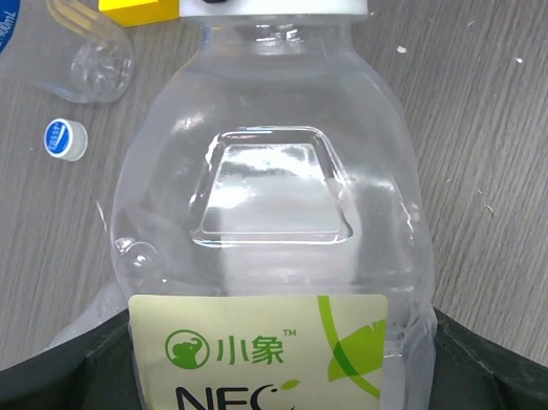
In this image, which is closer: the bluish-white cap located at x=64, y=132 or the bottle located at x=37, y=39?
a: the bottle
b: the bluish-white cap
-> a
Kindly provide the distance between the bluish-white cap located at x=64, y=132 and the white-yellow-orange label located at x=259, y=366.
a: 150 millimeters
b: 314 millimeters
-> b
What would you say the width of the bluish-white cap located at x=64, y=132 is?
a: 19 millimeters
b: 33 millimeters
c: 58 millimeters
d: 11 millimeters
-> b
Could you estimate how far the white-yellow-orange label is from the camera?
a: 9 millimeters
b: 20 millimeters
c: 43 millimeters
d: 92 millimeters
-> d
